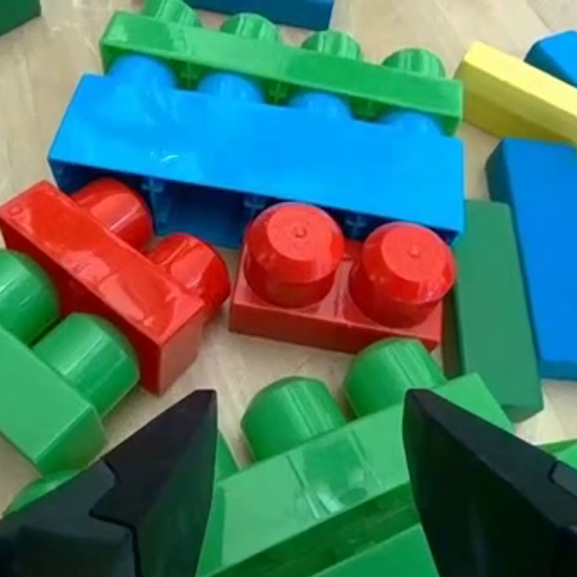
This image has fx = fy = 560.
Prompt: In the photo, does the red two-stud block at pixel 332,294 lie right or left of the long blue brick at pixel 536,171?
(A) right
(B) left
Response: (B)

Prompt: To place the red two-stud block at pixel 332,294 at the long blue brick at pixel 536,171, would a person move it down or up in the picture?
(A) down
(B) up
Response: (B)

